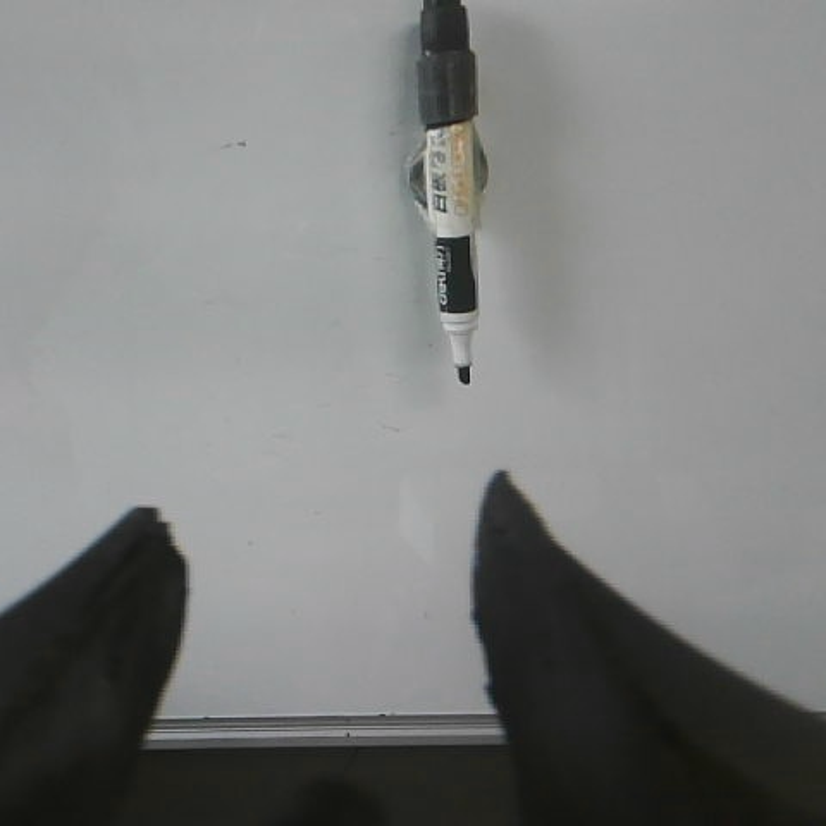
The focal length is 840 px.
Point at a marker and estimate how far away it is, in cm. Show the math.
Location: (451, 167)
Edge pixels: (415, 191), (480, 191)
Size in the image = 480 - 415 = 65 px
True size ≈ 2.4 cm
Distance from the camera = focal length · true size / size in the image = 840 · 2.4 / 65 = 31.0 cm
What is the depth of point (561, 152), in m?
0.32
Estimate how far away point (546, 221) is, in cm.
32.4
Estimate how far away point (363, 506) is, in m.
0.37
